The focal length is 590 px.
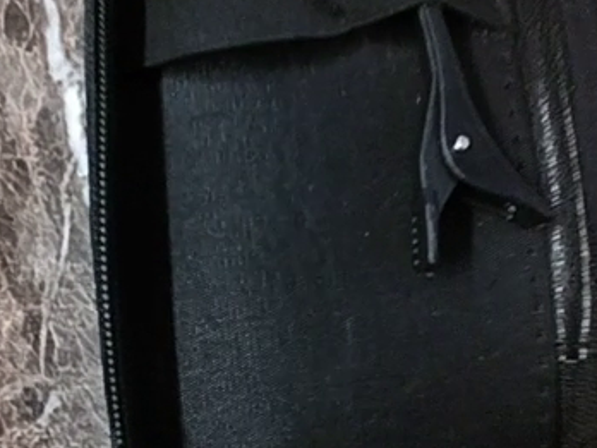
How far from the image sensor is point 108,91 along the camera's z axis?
0.11 meters

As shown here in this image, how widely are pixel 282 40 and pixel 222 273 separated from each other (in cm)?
4.7

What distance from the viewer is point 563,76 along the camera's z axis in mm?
110

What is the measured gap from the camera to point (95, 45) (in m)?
0.11

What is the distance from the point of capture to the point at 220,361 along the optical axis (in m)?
0.11

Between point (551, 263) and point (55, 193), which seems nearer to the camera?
point (551, 263)

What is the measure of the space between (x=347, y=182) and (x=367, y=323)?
0.03 meters

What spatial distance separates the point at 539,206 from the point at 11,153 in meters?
0.13

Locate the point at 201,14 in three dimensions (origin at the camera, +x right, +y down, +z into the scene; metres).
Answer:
(-0.019, -0.042, 0.111)

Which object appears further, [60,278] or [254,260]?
[60,278]

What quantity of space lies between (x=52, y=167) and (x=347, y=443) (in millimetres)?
96

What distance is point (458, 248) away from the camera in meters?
0.11

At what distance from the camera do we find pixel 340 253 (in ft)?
0.37

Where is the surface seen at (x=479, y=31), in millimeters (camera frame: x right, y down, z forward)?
(37, -39, 112)

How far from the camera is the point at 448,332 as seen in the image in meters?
0.11

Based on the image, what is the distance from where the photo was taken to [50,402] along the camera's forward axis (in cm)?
13.4

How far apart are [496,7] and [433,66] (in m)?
0.03

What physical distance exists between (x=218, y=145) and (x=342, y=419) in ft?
0.20

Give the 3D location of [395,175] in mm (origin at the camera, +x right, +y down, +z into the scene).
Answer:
(19, -9, 112)

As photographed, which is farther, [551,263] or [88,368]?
[88,368]

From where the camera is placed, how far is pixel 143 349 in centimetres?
11.3
